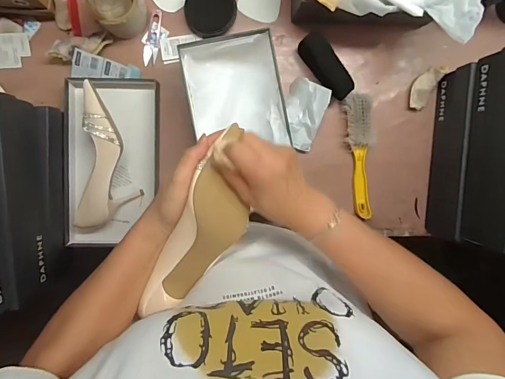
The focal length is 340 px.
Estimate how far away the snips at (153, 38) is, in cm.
64.5
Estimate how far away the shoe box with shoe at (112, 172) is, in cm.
61.3
